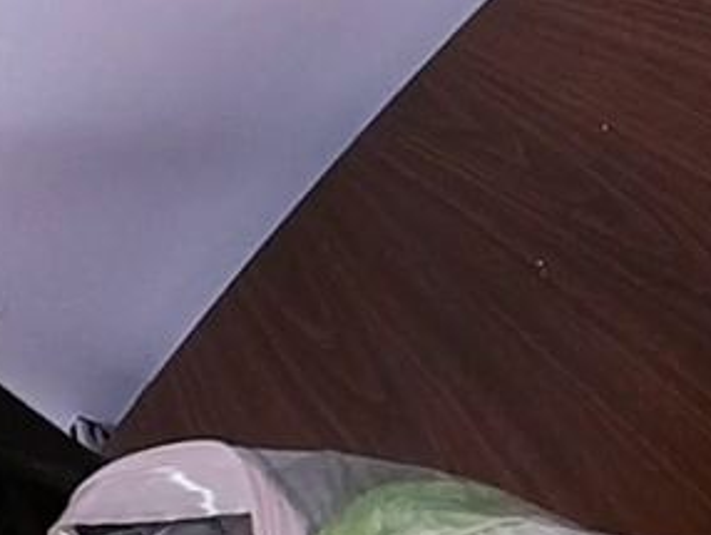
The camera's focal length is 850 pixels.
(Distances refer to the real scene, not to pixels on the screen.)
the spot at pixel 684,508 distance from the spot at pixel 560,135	11.5 inches
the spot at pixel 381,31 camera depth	30.4 inches
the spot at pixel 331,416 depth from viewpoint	23.0 inches
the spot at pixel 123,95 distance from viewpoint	27.6 inches
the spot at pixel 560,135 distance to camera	22.8 inches
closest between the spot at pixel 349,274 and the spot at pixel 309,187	the spot at pixel 349,274
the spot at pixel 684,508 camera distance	15.0 inches
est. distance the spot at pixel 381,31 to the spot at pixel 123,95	9.6 inches
